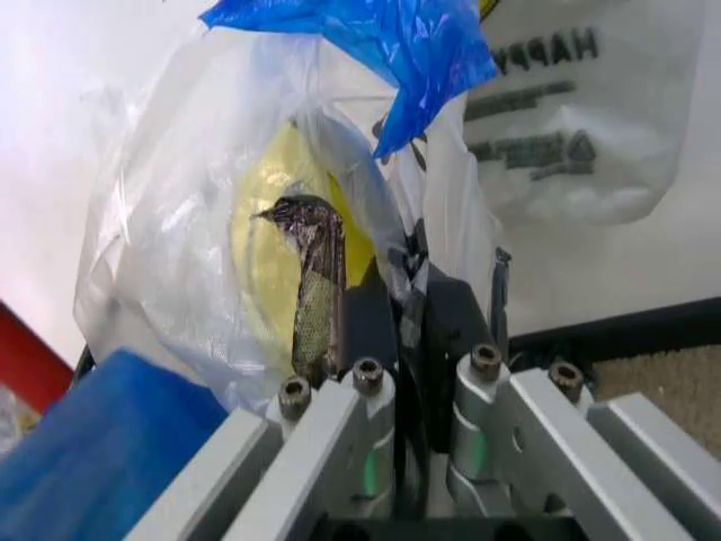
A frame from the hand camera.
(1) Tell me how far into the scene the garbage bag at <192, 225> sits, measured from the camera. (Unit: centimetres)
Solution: about 13.9 cm
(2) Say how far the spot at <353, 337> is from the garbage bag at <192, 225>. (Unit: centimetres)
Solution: about 7.8 cm
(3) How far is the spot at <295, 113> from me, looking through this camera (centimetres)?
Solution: about 13.1 cm
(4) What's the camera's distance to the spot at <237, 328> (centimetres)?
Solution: about 13.0 cm
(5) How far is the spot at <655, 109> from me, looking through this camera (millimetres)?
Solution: about 260 mm
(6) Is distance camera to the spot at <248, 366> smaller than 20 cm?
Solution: yes
